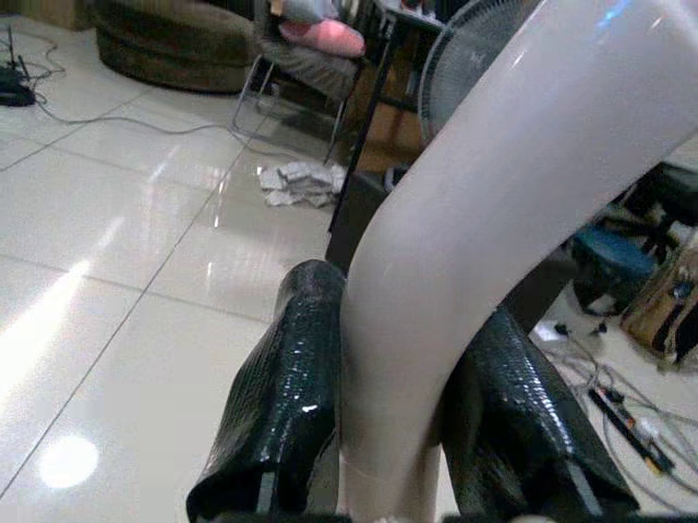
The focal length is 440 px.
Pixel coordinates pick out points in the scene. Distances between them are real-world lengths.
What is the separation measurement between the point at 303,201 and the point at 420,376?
1459mm

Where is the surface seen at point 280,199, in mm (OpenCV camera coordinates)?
(-228, -190, 1455)

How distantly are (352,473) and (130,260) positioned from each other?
1.09 m

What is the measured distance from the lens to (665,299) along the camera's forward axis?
131.1cm

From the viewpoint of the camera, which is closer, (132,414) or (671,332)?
(132,414)

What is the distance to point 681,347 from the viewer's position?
4.342 ft

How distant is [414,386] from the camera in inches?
2.61

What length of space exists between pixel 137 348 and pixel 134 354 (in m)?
0.01

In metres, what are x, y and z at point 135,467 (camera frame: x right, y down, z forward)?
(-0.337, 0.331, 0.693)

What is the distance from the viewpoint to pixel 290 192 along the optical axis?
1.49 metres

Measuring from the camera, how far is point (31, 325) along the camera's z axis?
829 millimetres

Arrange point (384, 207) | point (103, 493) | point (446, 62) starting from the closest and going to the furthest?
1. point (384, 207)
2. point (103, 493)
3. point (446, 62)

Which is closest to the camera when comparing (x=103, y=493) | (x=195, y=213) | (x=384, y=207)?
(x=384, y=207)

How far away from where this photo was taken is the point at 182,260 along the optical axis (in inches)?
42.79

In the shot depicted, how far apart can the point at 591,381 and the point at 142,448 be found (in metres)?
1.07

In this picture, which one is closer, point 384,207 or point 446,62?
point 384,207

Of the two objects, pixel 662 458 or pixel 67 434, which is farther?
pixel 662 458

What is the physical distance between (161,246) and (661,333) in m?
1.44

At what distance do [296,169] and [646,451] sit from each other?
4.048 ft

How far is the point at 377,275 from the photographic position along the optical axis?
66 mm

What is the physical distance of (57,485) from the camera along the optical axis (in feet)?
2.12

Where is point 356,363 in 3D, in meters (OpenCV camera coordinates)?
(0.001, 0.017, 0.069)

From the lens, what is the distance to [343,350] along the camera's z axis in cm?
7.2
